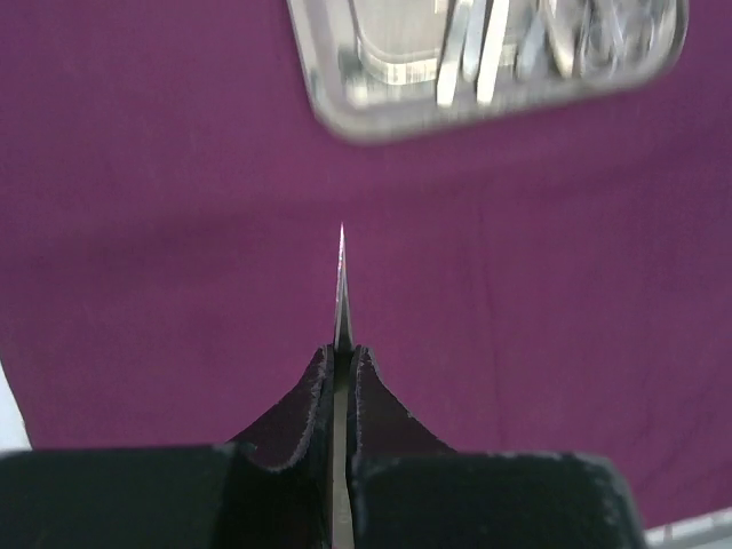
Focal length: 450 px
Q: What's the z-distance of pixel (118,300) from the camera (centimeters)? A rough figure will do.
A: About 27 centimeters
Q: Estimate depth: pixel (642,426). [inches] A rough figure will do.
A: About 14 inches
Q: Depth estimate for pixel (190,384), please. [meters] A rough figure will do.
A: About 0.28 meters
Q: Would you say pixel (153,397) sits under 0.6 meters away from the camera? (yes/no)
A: Yes
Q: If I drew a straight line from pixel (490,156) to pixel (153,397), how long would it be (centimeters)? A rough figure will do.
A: About 27 centimeters
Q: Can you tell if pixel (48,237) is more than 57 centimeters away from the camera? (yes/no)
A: No
